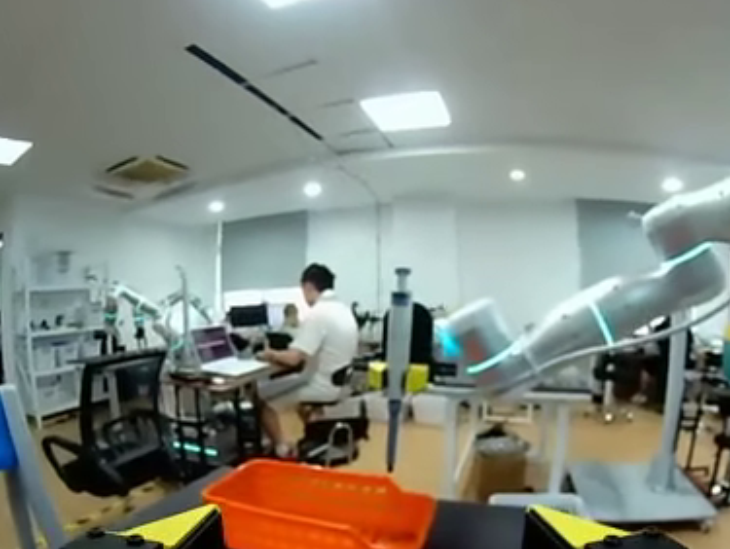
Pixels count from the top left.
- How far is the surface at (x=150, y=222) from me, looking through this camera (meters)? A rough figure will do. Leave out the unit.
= 5.3
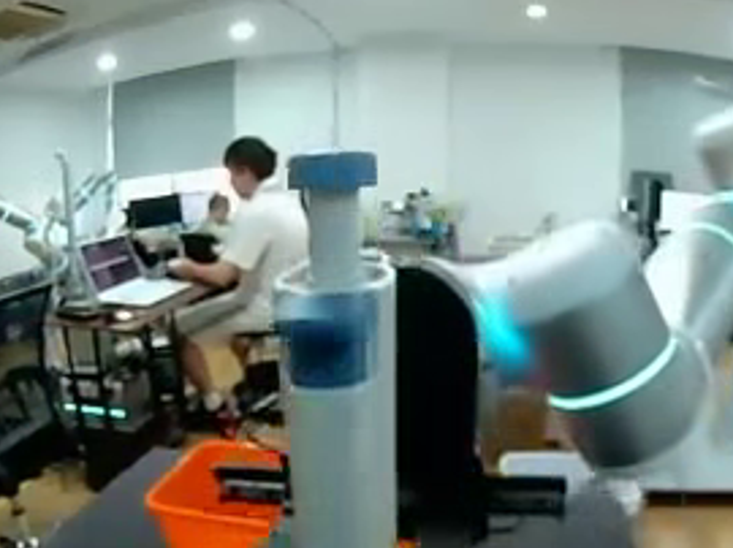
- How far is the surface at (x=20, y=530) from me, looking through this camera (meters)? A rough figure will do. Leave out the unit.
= 1.5
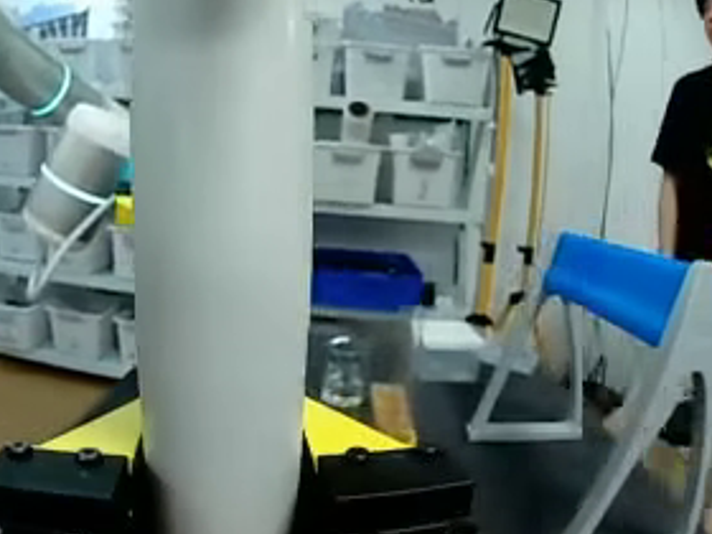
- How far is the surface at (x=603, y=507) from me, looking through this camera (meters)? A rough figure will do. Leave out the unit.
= 0.4
